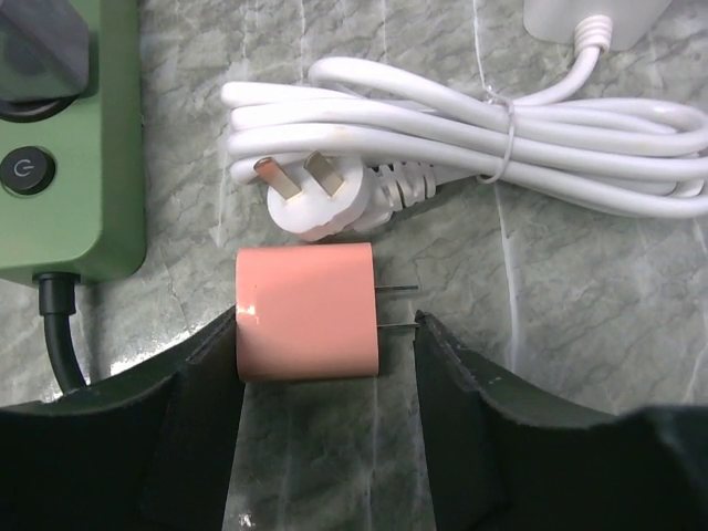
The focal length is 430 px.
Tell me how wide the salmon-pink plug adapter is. 1.6 in
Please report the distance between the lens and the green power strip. 5.1 in
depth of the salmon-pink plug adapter 5.1 in
